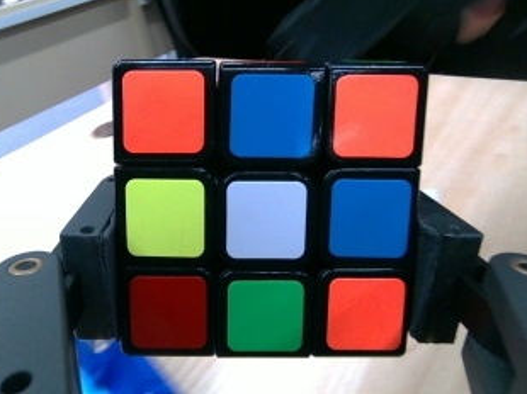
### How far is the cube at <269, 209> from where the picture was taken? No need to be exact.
about 7 cm

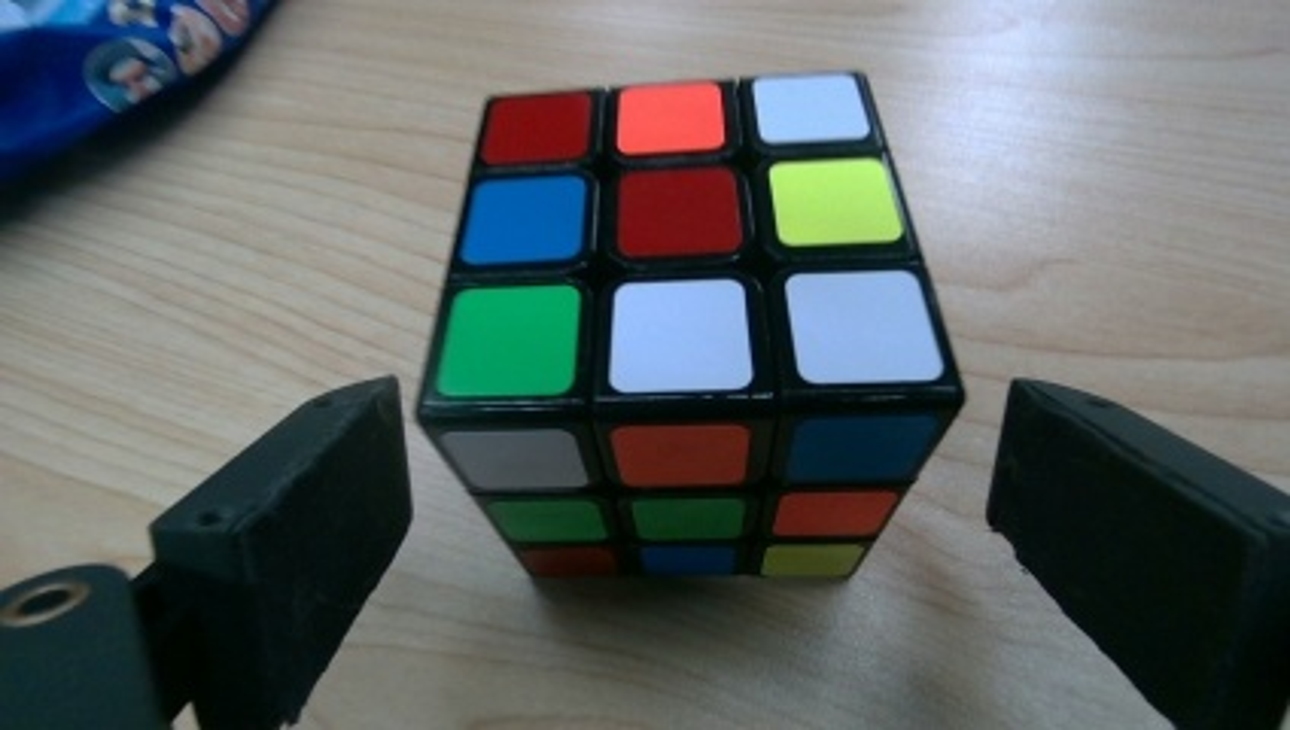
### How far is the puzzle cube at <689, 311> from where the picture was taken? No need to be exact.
about 7 cm

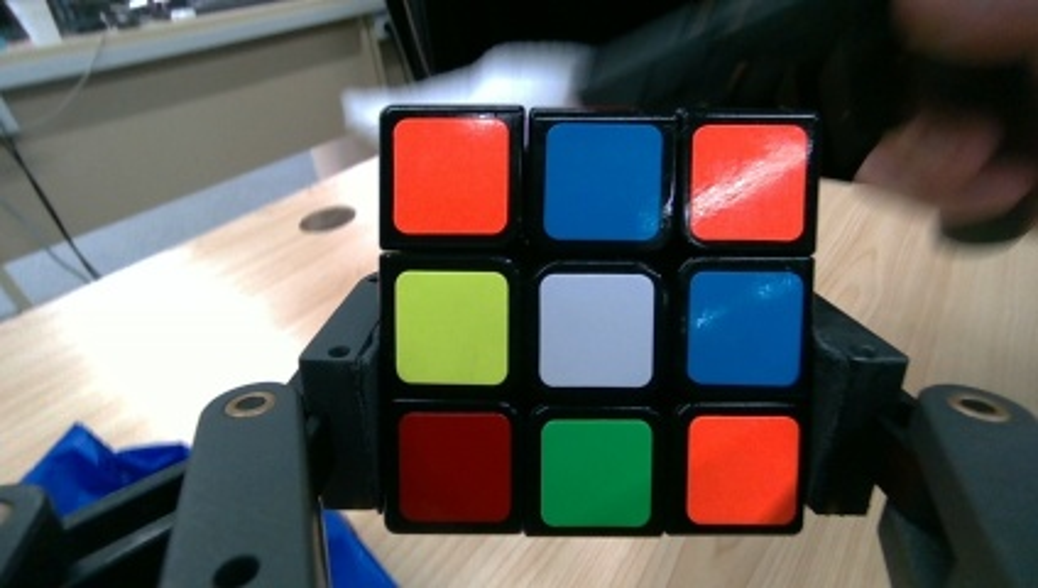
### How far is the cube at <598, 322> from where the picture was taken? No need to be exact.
about 7 cm

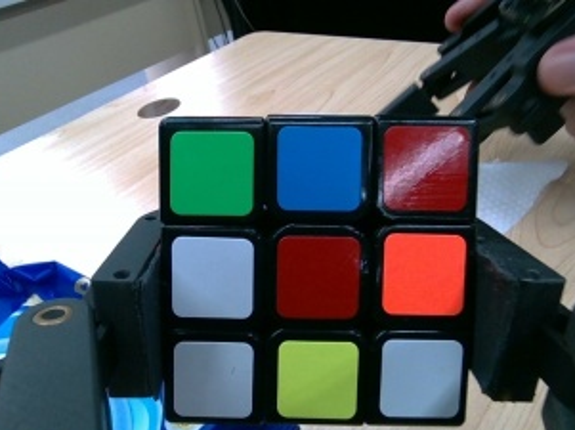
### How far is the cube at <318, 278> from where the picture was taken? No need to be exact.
about 8 cm

